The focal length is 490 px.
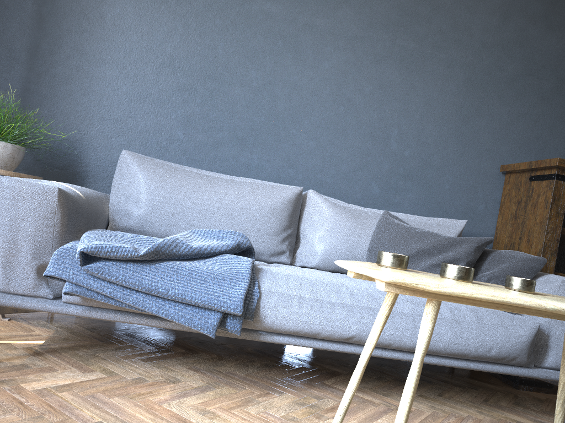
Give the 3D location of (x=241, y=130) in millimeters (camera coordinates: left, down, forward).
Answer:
(213, -465, 2567)

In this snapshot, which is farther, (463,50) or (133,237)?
(463,50)

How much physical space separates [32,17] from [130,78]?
53 centimetres

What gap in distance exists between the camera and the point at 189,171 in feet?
7.32

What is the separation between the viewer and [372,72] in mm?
2697

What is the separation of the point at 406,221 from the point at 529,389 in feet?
3.47

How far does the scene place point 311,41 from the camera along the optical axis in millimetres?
2627

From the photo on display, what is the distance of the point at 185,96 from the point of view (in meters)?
2.51

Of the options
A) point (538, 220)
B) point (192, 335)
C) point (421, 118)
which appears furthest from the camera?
point (421, 118)

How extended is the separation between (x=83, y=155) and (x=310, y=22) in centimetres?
138

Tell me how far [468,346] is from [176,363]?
3.57 ft

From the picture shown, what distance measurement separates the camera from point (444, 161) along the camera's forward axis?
279 centimetres

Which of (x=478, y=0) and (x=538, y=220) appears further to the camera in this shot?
(x=478, y=0)

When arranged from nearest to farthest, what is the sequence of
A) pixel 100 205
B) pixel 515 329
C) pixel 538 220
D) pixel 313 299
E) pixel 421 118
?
pixel 313 299 → pixel 515 329 → pixel 100 205 → pixel 538 220 → pixel 421 118

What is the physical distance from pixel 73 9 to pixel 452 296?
2.30m

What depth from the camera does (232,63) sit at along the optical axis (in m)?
2.55

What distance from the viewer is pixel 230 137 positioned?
256 cm

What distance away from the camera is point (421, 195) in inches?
109

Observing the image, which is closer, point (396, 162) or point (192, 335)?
point (192, 335)

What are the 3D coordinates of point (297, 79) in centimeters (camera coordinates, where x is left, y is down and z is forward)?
(-8, -75, 262)

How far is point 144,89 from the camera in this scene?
8.10ft

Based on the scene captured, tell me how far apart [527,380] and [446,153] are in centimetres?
127

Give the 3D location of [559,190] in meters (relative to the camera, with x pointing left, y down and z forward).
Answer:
(-1.39, -0.15, 2.46)
